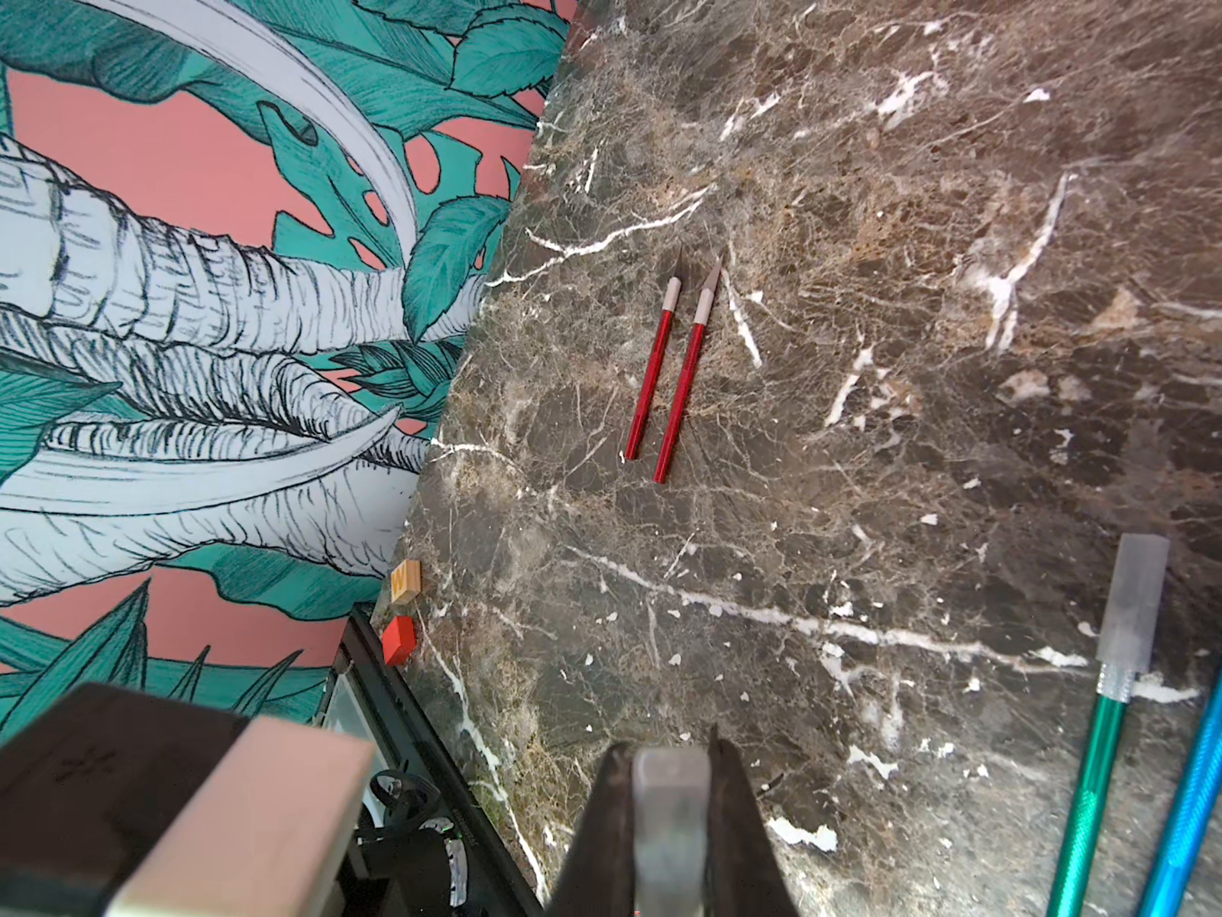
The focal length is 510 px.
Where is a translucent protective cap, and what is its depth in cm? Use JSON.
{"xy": [1125, 641], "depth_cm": 16.0}
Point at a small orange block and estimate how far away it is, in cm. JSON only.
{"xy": [397, 638], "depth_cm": 46.2}
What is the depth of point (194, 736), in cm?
7.9
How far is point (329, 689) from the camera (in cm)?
57.2
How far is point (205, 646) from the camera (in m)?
0.494
